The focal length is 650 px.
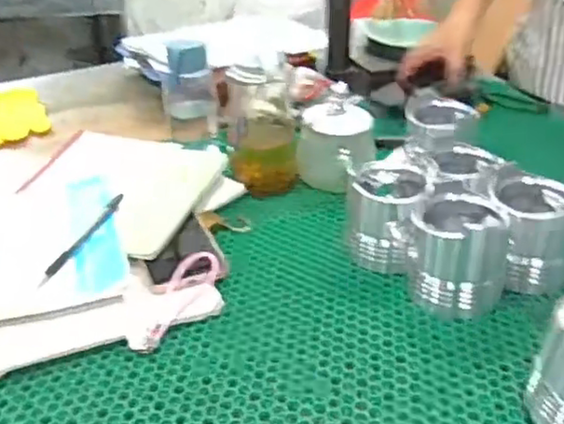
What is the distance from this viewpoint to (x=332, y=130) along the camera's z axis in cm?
75.3

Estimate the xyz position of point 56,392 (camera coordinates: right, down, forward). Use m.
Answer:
(-0.179, 0.143, 0.514)

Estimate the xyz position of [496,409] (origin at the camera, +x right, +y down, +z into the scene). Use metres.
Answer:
(0.161, 0.148, 0.489)

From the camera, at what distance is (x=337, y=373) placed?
0.525 meters

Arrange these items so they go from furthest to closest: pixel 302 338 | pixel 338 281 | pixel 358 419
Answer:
pixel 338 281, pixel 302 338, pixel 358 419

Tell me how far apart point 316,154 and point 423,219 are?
0.219 meters

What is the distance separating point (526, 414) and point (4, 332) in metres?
0.430

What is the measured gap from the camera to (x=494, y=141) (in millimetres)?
977

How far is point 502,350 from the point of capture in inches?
21.45

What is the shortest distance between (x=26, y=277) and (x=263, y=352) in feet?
0.769

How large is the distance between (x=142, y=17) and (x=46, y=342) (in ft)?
6.737

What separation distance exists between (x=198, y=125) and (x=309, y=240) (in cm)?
25.8

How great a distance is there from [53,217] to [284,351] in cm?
29.4

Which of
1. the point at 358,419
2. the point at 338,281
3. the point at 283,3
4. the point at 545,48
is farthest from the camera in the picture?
the point at 283,3

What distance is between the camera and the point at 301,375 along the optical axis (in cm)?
52.3

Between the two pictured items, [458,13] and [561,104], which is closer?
[458,13]

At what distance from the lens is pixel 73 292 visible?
1.951ft

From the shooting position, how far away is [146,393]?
512 millimetres

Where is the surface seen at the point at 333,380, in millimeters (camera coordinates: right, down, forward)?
(41, 134, 518)

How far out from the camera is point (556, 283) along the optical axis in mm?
630

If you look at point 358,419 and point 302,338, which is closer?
point 358,419

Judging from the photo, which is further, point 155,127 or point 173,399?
point 155,127

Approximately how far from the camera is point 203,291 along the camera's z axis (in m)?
0.604
